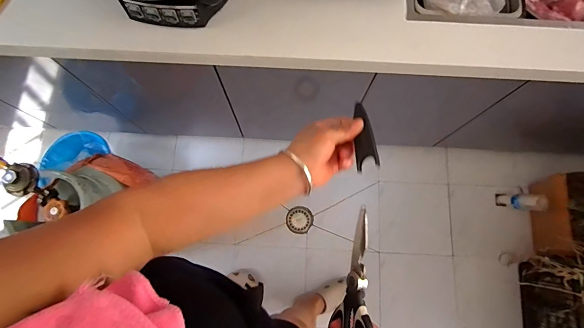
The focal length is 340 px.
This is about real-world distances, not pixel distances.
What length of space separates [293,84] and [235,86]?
0.268 metres

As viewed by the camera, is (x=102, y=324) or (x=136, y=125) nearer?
(x=102, y=324)

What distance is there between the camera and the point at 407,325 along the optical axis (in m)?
1.422

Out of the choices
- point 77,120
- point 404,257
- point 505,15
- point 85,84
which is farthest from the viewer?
point 404,257

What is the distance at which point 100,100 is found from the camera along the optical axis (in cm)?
125.8

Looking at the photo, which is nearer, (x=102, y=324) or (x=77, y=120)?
(x=102, y=324)

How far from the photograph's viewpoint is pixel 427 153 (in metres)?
1.478

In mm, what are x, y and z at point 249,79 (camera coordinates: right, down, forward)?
(-184, -369, 1462)

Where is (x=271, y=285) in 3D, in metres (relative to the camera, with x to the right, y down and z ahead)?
(-0.081, 0.490, 1.352)

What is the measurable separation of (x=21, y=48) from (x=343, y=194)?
116.8 centimetres

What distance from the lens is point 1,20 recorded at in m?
0.705

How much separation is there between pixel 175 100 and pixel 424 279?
1309 mm

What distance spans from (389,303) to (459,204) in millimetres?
525

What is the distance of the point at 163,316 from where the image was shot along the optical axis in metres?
0.235

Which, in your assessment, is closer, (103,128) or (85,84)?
(85,84)

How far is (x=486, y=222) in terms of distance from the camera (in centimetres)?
143.6

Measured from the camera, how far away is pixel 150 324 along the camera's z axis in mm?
223

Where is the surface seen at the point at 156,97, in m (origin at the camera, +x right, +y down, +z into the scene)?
(-0.554, -0.271, 1.365)

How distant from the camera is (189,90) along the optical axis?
4.610 feet

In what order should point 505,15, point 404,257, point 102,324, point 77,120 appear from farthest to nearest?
point 404,257 > point 77,120 > point 505,15 > point 102,324

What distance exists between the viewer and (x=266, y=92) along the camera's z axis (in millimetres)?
1534

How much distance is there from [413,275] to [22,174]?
142.8 centimetres

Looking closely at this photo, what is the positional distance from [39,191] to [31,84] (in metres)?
0.899
